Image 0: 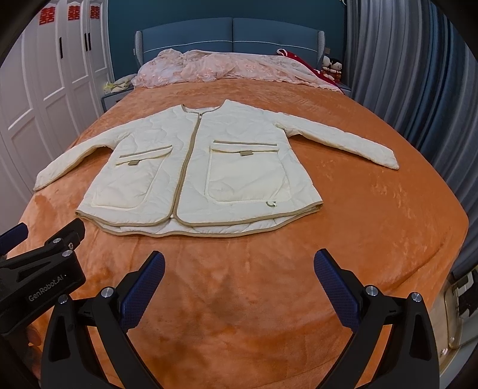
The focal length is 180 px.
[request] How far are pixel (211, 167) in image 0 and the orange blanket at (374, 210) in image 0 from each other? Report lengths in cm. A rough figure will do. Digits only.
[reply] 36
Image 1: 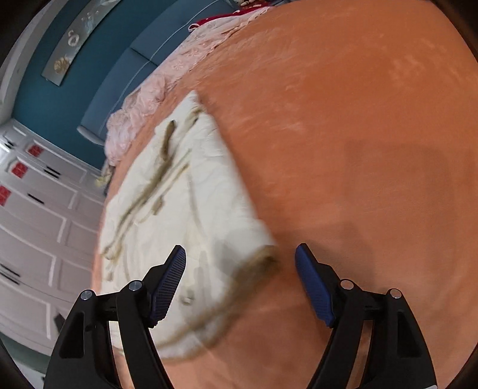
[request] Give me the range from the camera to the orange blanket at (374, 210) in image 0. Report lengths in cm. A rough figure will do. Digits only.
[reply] 32
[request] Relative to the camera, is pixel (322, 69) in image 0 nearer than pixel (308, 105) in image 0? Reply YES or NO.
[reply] NO
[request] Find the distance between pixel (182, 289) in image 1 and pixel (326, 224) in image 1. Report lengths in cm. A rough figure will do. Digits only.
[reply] 14
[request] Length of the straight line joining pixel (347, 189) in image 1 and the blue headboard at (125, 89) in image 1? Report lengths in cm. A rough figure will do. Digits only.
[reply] 185
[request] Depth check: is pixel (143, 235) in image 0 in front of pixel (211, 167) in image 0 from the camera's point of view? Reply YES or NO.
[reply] YES
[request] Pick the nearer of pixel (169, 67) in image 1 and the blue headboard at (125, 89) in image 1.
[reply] pixel (169, 67) in image 1
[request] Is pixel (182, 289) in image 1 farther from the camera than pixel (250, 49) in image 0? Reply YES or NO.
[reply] NO
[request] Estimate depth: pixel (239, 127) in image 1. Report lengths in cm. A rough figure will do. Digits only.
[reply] 23
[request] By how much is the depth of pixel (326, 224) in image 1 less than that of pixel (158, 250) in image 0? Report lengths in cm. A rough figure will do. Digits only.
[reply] 15
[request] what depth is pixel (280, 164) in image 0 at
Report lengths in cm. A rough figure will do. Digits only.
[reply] 37
